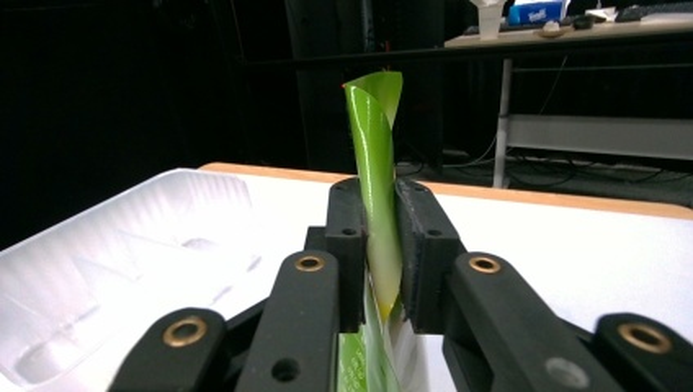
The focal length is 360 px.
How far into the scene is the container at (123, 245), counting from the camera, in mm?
381 millimetres.

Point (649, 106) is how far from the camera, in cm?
137.1 centimetres.

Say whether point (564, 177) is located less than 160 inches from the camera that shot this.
Yes.

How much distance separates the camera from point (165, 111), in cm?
132.6 centimetres.

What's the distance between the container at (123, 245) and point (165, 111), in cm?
110.4 centimetres.

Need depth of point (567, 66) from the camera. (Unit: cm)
144.7 centimetres.

